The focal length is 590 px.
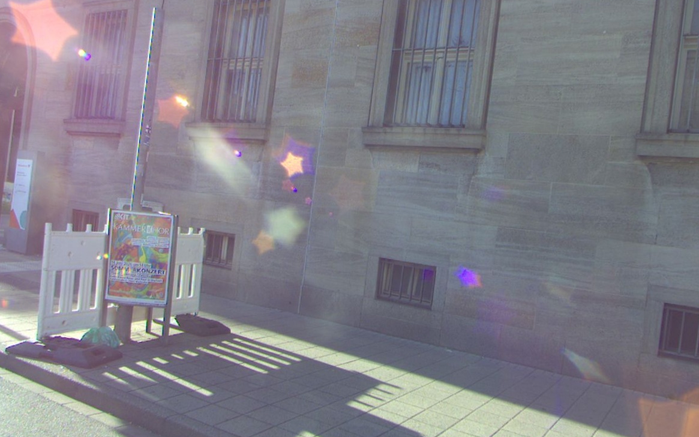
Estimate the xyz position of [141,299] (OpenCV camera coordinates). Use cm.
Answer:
(-203, 76, 578)

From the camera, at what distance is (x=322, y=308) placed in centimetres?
813

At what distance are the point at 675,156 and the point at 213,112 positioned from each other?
6.80 meters

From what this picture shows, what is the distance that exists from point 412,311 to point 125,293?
3.45 m

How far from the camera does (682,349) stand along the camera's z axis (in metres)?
5.99

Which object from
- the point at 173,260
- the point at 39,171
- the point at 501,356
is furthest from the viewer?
the point at 39,171

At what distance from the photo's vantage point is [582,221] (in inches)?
255

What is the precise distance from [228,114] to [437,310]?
4.73 metres

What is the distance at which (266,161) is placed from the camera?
29.2 feet

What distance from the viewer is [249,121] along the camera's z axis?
950cm

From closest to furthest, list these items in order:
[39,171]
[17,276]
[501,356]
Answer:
1. [501,356]
2. [17,276]
3. [39,171]

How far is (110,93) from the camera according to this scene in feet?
36.5

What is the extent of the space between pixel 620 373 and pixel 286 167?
16.6 ft

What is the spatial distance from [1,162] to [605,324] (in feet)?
46.8

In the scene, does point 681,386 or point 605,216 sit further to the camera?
point 605,216

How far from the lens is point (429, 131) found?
7400 millimetres

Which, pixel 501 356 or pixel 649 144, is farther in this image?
pixel 501 356

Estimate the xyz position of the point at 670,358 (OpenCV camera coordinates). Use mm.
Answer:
(3298, 1384, 6028)

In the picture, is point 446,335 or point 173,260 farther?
point 446,335

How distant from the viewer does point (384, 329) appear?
25.0ft

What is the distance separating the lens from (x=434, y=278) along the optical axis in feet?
24.6

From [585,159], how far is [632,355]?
206 centimetres

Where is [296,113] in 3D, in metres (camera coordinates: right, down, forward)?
(-0.76, -1.46, 8.65)
